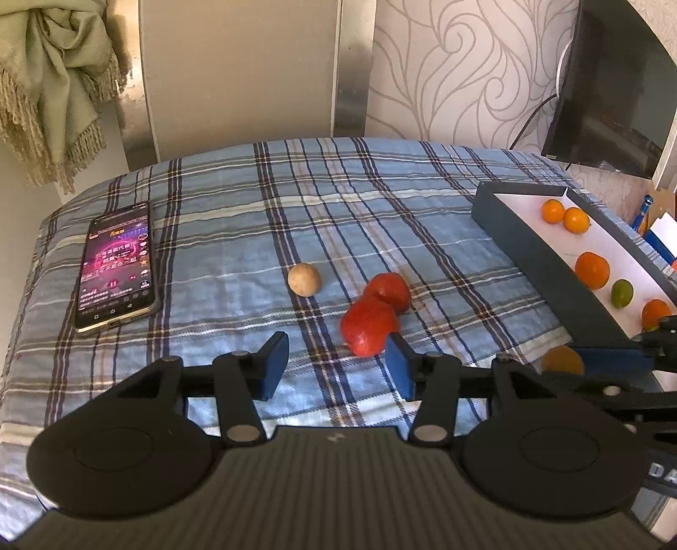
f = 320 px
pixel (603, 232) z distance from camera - 11.4 inches
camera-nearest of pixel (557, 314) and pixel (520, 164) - Pixel (557, 314)
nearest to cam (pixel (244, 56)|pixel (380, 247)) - Pixel (380, 247)
